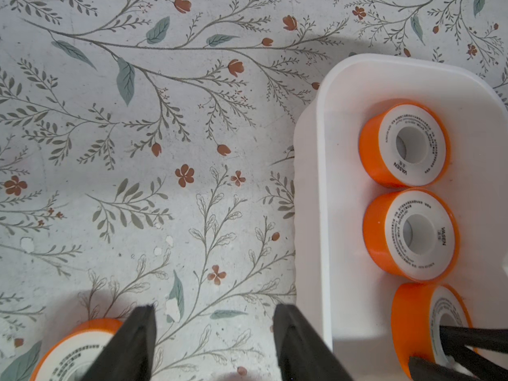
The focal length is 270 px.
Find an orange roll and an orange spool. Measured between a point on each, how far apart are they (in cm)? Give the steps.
Orange roll: pixel (403, 137), depth ≈ 24.0 cm
Orange spool: pixel (408, 226), depth ≈ 22.9 cm
Gap in the image plane ≈ 7.2 cm
Depth gap = 24.0 − 22.9 = 1.1 cm
Total distance = √(gap in the image plane² + depth gap²) = √(7.2² + 1.1²) = 7.3 cm
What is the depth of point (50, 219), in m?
0.20
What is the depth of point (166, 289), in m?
0.21
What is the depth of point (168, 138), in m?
0.23
